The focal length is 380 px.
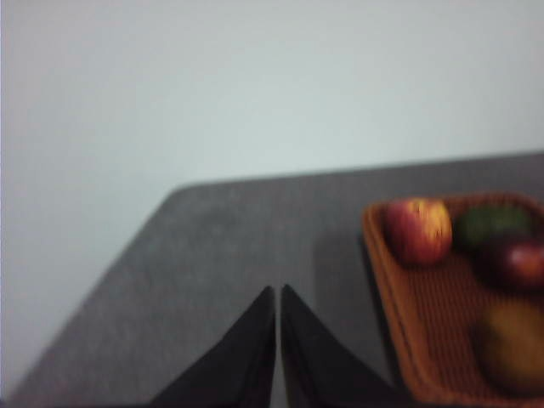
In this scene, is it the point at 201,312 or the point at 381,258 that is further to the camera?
the point at 201,312

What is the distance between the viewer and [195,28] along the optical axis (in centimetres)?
65.4

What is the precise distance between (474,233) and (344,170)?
1.213ft

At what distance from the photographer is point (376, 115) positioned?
0.719m

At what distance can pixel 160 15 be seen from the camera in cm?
64.5

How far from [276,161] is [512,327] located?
0.535 m

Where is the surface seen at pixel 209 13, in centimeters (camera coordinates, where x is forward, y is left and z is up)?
(64.4, 11.4, 31.9)

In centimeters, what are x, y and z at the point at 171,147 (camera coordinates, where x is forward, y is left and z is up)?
(74.7, 20.7, 11.1)

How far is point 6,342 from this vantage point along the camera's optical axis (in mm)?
933

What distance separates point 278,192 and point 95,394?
17.38 inches

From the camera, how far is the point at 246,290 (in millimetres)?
451

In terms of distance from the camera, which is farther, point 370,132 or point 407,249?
point 370,132

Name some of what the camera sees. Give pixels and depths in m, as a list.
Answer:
- basket [409, 339]: 0.277 m

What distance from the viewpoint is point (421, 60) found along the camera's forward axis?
26.70 inches

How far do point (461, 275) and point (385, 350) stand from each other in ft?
0.419

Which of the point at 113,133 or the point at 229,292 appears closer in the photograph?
the point at 229,292

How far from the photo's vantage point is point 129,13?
64.3cm

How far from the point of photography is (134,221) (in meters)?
0.811
